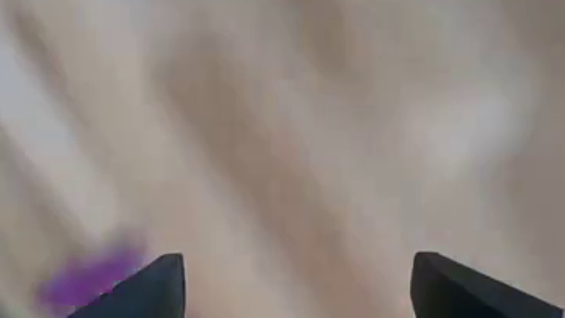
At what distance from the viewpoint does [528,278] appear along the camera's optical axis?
0.726ft

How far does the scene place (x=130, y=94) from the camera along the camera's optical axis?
23.6 centimetres

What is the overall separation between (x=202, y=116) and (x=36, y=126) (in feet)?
0.302

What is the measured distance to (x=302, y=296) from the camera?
25.3cm

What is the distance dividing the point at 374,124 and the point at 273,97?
4.4 centimetres

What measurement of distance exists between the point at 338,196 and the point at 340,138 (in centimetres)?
2.7

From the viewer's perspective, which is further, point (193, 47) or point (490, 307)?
point (193, 47)

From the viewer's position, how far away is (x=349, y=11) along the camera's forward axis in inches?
7.89

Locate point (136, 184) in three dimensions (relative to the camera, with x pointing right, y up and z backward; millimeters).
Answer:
(-73, -13, -253)

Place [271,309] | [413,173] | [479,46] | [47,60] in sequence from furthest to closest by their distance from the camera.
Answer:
1. [271,309]
2. [47,60]
3. [413,173]
4. [479,46]

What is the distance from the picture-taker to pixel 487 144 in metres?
0.206

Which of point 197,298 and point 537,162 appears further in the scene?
point 197,298

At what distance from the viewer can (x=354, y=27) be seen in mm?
202

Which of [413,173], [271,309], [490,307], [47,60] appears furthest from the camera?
[271,309]

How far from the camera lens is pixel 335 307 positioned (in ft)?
0.824

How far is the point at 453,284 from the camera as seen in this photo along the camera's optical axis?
88mm

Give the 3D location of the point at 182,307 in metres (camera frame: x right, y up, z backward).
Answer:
(-0.020, -0.029, -0.098)

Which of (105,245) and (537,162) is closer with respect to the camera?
(537,162)

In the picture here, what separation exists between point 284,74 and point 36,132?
0.441ft

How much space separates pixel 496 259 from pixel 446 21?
4.07 inches

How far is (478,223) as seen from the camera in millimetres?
218

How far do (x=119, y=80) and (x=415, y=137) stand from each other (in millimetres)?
134

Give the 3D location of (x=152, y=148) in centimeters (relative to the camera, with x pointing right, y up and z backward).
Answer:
(-6.3, 0.5, -24.3)
